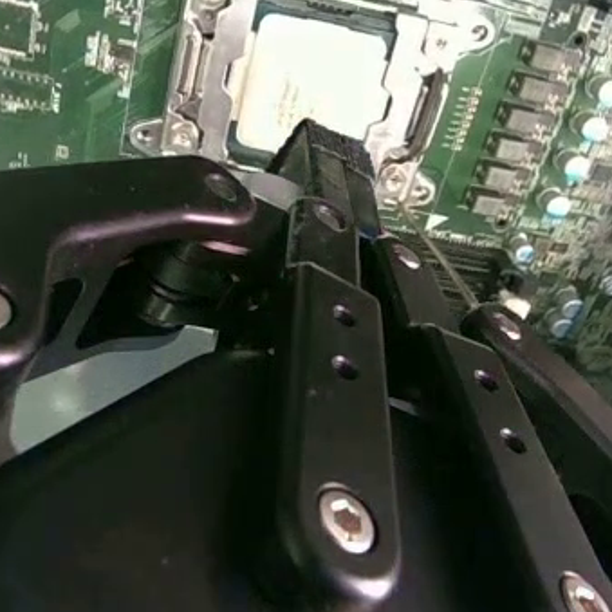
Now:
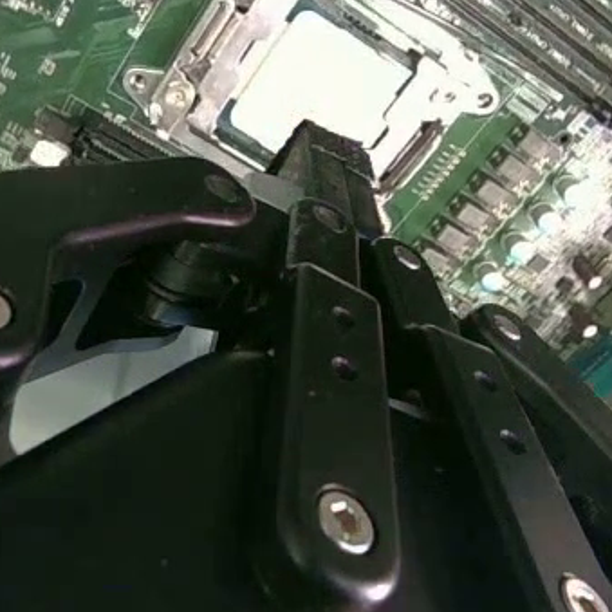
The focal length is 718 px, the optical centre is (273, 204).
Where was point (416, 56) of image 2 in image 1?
[391, 17]
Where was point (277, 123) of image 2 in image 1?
[282, 129]
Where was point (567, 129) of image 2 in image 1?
[578, 29]
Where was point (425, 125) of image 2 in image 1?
[428, 79]
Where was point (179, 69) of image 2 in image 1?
[175, 112]
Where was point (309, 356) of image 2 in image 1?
on the gripper
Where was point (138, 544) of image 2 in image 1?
on the gripper
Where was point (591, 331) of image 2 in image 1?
out of view
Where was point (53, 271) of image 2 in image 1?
on the gripper
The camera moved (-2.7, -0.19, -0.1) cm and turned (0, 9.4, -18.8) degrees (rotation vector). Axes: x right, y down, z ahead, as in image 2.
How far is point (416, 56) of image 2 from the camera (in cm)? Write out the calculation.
In image 1: (391, 17)
Lens distortion: small
Corrected for the turn = (391, 17) rotated by (0, -9.4, 18.8) degrees = (327, 49)
Parallax in x = 327 − 416 = -89 px
Pixels from centre = 327 − 273 = 54 px
Depth = (focal length × move right − pixels from centre × move ahead) ÷ parallax = (718 × (-2.7) − 54 × (-0.1)) ÷ (-89) = (-1938.6 − (-5.4)) ÷ (-89) = -1933.2 ÷ (-89) = 21.7 cm
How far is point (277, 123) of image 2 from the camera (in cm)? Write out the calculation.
In image 1: (282, 129)
Lens distortion: small
Corrected for the turn = (282, 129) rotated by (0, -9.4, 18.8) degrees = (190, 116)
Parallax in x = 190 − 277 = -87 px
Pixels from centre = 190 − 273 = -83 px
Depth = (focal length × move right − pixels from centre × move ahead) ÷ parallax = (718 × (-2.7) − (-83) × (-0.1)) ÷ (-87) = (-1938.6 − 8.3) ÷ (-87) = -1946.9 ÷ (-87) = 22.4 cm
